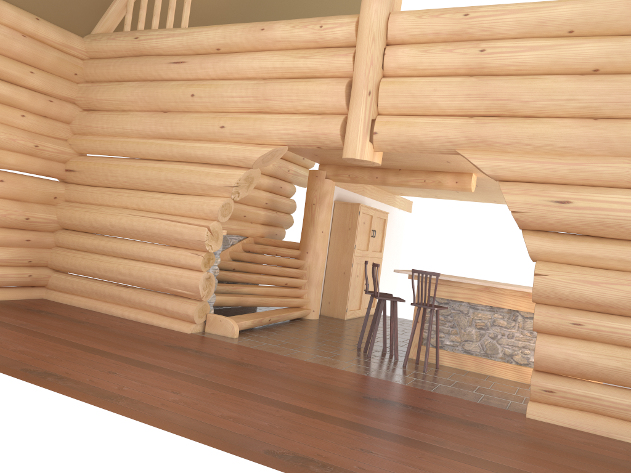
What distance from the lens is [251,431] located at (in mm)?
4238

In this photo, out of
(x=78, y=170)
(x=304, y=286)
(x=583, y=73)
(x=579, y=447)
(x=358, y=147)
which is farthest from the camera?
(x=304, y=286)

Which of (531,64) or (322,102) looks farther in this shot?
(322,102)

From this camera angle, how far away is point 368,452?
412 centimetres

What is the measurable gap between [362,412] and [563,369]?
2193 mm

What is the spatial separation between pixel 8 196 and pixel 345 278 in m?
6.22

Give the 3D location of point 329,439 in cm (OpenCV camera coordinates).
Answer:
(11, 159, 428)

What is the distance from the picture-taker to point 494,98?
611cm

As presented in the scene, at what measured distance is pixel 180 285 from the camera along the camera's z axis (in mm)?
7820

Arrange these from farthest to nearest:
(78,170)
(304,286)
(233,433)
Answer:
(304,286), (78,170), (233,433)

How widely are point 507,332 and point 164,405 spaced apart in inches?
193

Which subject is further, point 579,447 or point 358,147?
point 358,147

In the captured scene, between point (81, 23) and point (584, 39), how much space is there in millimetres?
7514

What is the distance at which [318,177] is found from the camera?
10.7 metres

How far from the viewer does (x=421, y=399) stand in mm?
5816

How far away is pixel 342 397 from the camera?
18.0ft

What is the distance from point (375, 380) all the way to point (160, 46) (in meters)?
5.90

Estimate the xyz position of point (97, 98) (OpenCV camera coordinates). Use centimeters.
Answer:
(-354, -223, 885)

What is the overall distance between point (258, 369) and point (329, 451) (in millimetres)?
2285

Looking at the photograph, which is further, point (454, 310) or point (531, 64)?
point (454, 310)

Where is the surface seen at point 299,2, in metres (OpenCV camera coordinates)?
(-0.34, -5.04, 11.77)

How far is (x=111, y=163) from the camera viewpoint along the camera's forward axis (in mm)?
8699

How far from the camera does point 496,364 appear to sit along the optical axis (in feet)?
24.6
